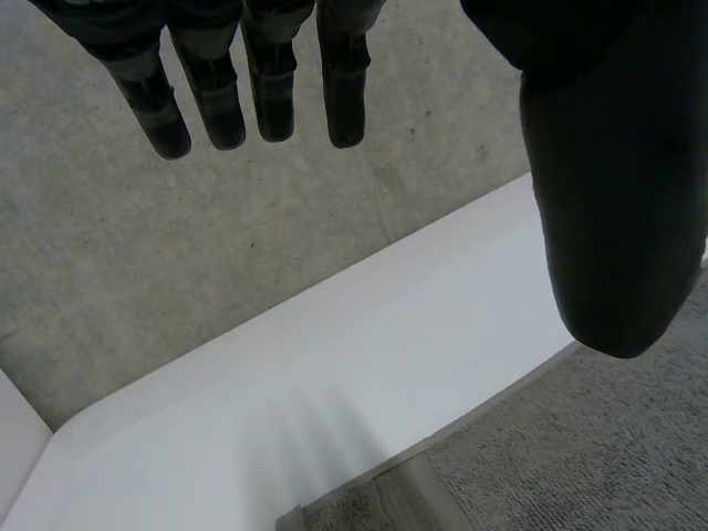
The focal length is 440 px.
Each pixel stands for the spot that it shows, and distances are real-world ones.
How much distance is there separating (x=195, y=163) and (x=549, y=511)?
566 mm

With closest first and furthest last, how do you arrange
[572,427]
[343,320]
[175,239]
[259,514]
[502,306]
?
[572,427] → [259,514] → [502,306] → [343,320] → [175,239]

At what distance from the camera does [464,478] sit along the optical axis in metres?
0.255

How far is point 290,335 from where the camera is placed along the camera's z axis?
54.3 cm

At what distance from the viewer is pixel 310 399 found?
401 mm

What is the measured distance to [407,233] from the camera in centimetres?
73.0

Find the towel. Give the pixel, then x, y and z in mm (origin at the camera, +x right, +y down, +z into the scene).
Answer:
(620, 444), at (143, 94, 232)

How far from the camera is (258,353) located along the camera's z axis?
0.536m

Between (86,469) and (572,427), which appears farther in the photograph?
(86,469)

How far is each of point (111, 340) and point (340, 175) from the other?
407 mm

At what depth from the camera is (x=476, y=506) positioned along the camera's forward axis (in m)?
0.236

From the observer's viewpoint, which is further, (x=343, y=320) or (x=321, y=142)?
(x=321, y=142)

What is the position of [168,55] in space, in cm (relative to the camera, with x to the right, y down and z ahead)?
(-24.4, -27.9, 56.3)

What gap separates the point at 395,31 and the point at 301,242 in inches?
13.91

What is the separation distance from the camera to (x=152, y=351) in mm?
626

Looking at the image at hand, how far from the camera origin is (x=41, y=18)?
20.19 inches

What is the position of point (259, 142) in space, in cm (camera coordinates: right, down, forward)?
(-13.7, -18.3, 62.3)

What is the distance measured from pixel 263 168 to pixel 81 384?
1.303 feet

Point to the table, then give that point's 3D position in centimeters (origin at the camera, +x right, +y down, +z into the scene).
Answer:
(333, 377), at (-2.1, 10.5, 41.9)
